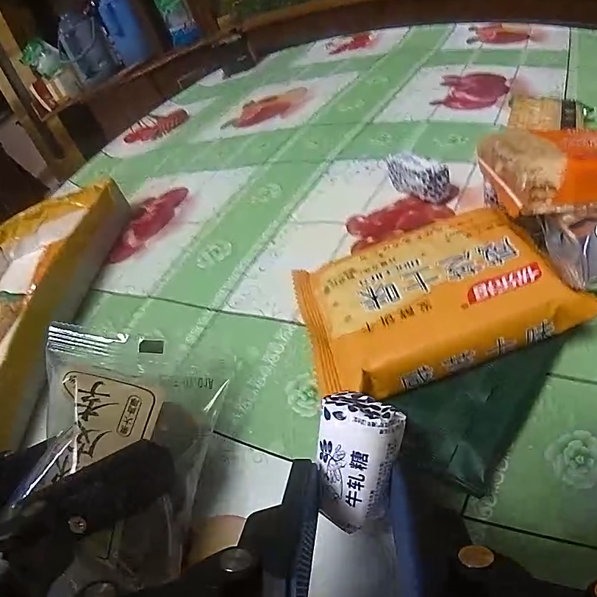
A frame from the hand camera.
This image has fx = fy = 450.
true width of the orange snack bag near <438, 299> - 9 centimetres
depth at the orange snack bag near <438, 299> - 15 centimetres
